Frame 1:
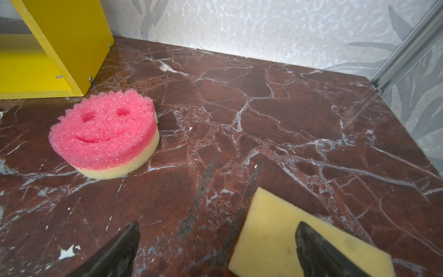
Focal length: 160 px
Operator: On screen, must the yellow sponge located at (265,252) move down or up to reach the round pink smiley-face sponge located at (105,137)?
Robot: up
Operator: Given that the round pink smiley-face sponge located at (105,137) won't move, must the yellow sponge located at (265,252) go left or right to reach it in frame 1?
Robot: left
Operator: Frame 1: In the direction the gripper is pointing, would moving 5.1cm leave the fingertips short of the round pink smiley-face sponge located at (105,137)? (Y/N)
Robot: Y
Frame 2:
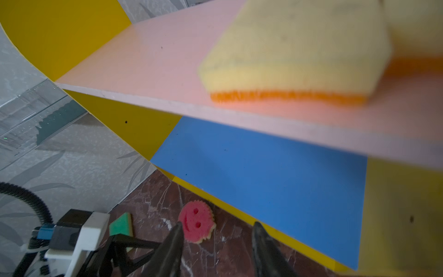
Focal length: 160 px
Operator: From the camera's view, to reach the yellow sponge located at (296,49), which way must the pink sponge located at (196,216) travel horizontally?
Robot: right
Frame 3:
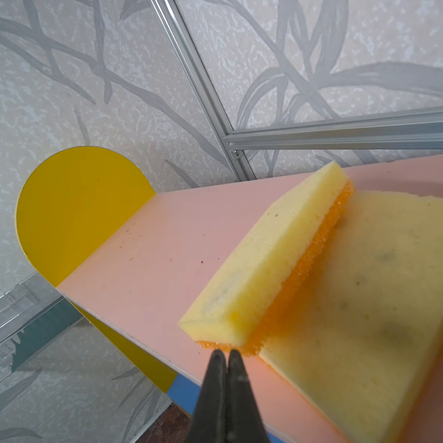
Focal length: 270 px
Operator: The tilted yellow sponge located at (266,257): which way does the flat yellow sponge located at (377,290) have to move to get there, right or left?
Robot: left
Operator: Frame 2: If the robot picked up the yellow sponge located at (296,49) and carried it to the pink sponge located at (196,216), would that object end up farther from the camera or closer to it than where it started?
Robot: farther
